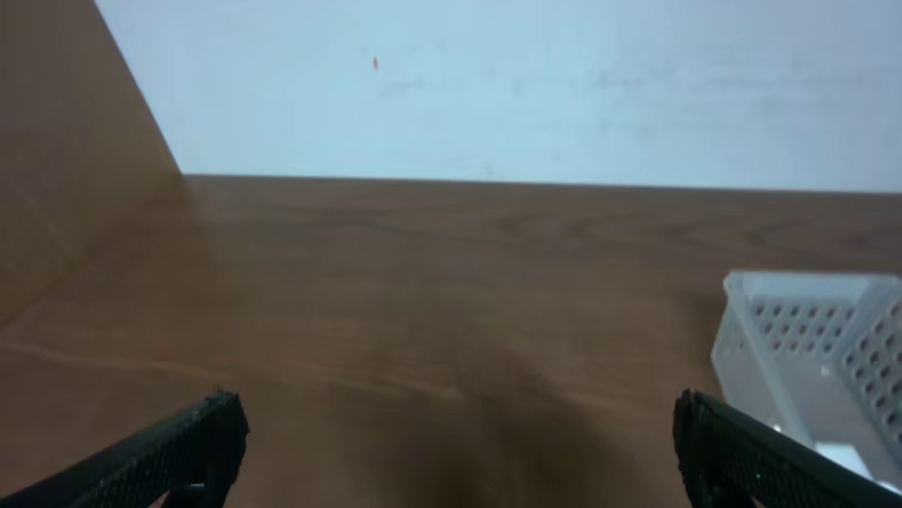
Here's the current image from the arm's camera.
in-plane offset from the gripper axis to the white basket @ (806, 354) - Right by 30 cm, down by 18 cm.
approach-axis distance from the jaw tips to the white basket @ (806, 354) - 24 cm.
